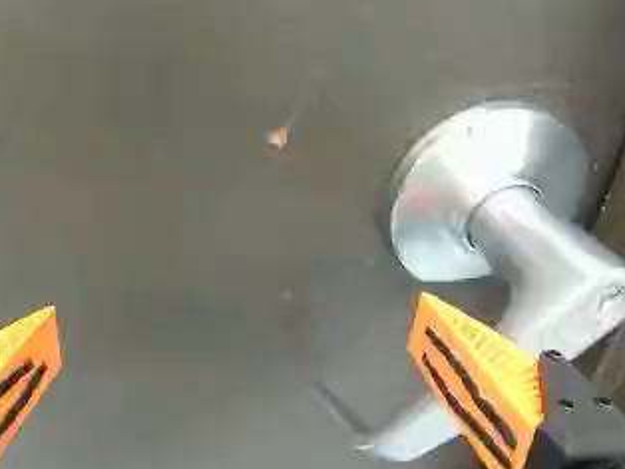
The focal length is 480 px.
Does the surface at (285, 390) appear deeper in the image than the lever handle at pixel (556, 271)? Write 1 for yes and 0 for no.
1
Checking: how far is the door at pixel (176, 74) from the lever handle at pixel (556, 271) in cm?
14.0
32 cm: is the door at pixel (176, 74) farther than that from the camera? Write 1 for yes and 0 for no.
0
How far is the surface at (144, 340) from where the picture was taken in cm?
21.1
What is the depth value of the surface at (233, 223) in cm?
19.3
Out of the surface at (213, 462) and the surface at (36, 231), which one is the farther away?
surface at (213, 462)
